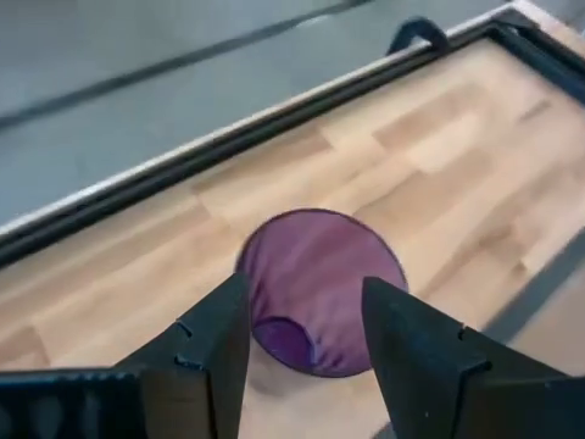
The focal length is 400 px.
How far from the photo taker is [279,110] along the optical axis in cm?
54.9

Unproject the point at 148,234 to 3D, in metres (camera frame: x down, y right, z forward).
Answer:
(0.017, -0.165, 0.443)

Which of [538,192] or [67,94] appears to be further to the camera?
[67,94]

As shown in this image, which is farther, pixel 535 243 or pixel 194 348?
pixel 535 243

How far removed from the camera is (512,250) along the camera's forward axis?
1.669 ft

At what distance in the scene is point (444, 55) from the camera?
0.708 meters

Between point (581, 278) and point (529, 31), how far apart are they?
471 millimetres

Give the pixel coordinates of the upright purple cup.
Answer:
(322, 287)

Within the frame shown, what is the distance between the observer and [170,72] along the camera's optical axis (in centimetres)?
202.8

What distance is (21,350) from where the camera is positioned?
355mm

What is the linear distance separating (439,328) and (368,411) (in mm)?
358

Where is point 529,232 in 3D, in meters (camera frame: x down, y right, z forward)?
(0.017, 0.310, 0.528)

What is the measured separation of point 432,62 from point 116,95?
64.27 inches

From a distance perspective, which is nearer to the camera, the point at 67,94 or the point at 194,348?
the point at 194,348

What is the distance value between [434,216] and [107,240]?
15.82 inches

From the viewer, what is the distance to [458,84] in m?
0.678

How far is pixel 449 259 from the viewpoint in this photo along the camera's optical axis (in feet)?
1.604

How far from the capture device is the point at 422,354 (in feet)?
0.238
